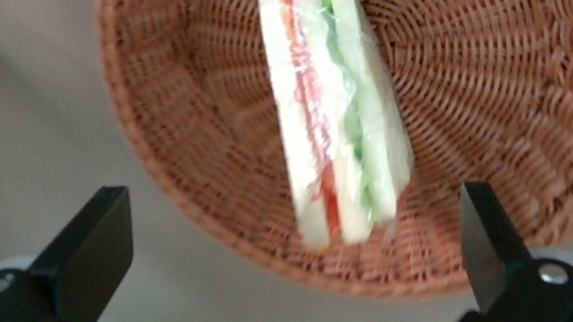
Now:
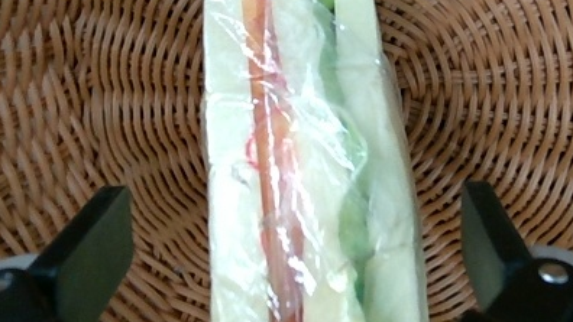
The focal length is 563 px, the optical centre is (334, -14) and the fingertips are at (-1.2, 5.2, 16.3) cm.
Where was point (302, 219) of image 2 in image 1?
[325, 124]
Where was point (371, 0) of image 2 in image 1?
[354, 1]
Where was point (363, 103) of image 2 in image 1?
[352, 60]
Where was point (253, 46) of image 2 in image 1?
[291, 38]
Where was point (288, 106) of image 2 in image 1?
[312, 68]
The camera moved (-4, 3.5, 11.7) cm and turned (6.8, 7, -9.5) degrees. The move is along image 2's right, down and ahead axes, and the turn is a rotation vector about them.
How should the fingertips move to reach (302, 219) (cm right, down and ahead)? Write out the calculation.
Match in image 1: (325, 124)
Lens distortion: small
Corrected for the turn = (325, 124) rotated by (-6.8, -7, 9.5) degrees = (225, 190)
Shift in x = 225 - 302 = -77 px
Pixels from centre = 225 - 334 = -109 px
Depth = (focal length · move right - pixels from centre · move ahead) / shift = (563 · (-4) - (-109) · 11.7) / (-77) = (-2252 - (-1275.3)) / (-77) = -976.7 / (-77) = 12.7 cm
Right of the camera = (x - centre x) · depth / focal length = (302 - 334) · 12.7 / 563 = -0.7 cm
Down from the camera = (y - centre y) · depth / focal length = (219 - (-14)) · 12.7 / 563 = 5.3 cm
Offset = (right, down, depth) - fingertips = (-0.7, 5.3, 12.7) - (-1.2, 5.2, 16.3) = (0.5, 0.1, -3.6) cm
If I closed now, would that point be between the fingertips? maybe
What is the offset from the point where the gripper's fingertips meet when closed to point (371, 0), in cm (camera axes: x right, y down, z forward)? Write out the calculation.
Match in image 1: (354, 1)
Lens distortion: small
Corrected for the turn = (354, 1) rotated by (-6.8, -7, 9.5) degrees = (277, 66)
Shift in x = 277 - 371 = -94 px
Pixels from centre = 277 - 334 = -57 px
Depth = (focal length · move right - pixels from centre · move ahead) / shift = (563 · (-4) - (-57) · 11.7) / (-94) = (-2252 - (-666.9)) / (-94) = -1585.1 / (-94) = 16.9 cm
Right of the camera = (x - centre x) · depth / focal length = (371 - 334) · 16.9 / 563 = 1.1 cm
Down from the camera = (y - centre y) · depth / focal length = (0 - (-14)) · 16.9 / 563 = 0.4 cm
Offset = (right, down, depth) - fingertips = (1.1, 0.4, 16.9) - (-1.2, 5.2, 16.3) = (2.3, -4.8, 0.6) cm
If I closed now, would that point be between the fingertips? no
